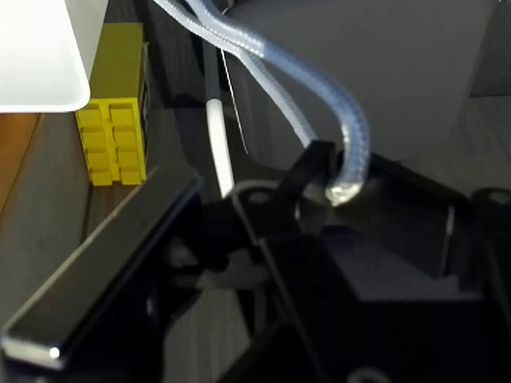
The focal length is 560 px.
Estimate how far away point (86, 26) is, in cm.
45.0
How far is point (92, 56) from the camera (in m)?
0.46
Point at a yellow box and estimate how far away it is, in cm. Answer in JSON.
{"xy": [112, 99], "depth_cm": 127.6}
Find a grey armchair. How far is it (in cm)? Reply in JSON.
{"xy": [362, 46], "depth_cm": 99.6}
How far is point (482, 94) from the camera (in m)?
1.69
